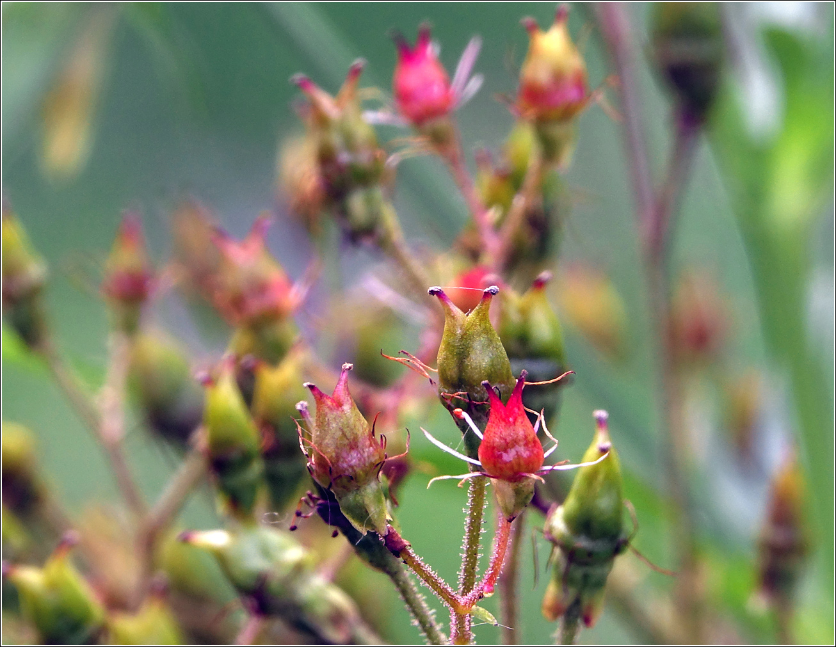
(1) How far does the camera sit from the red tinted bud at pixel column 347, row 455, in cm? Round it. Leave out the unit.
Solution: 6
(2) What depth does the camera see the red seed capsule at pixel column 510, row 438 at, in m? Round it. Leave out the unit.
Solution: 0.06
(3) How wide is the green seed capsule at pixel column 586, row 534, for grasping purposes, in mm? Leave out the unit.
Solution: 4
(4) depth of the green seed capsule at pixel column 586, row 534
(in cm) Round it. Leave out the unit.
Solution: 7
